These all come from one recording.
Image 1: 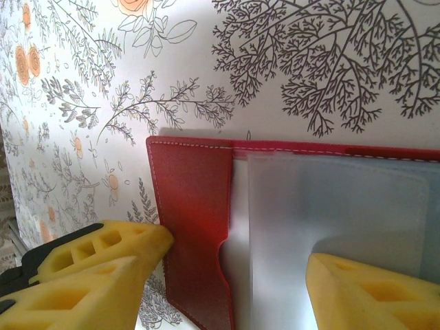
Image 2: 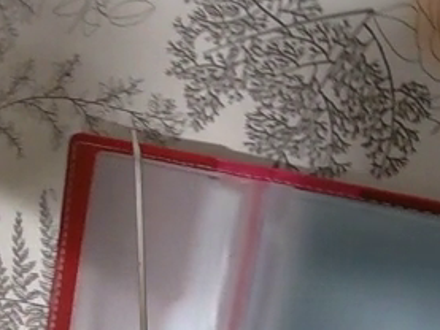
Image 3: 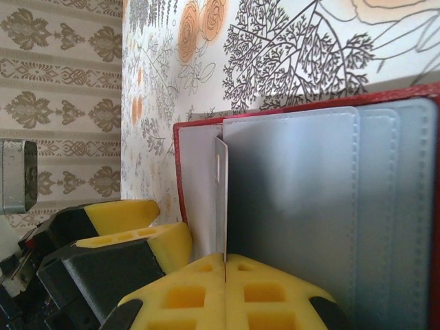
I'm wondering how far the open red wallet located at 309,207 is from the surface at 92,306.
10.7 cm
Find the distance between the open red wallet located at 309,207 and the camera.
8.0 cm
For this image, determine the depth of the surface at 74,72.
51.8 cm
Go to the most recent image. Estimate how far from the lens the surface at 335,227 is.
7.2 cm
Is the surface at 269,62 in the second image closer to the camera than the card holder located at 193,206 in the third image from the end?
No
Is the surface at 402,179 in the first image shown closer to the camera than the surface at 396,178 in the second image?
Yes
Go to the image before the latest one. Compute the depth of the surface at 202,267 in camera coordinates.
18.0 cm
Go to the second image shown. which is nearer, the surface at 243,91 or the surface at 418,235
The surface at 418,235
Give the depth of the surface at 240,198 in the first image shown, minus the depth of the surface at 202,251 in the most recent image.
-3.8 cm
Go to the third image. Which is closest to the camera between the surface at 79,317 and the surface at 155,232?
The surface at 79,317
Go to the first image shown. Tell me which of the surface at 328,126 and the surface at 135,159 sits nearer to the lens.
The surface at 328,126
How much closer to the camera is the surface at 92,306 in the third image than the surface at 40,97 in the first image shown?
13.8 cm
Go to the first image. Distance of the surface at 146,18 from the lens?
13.6 cm
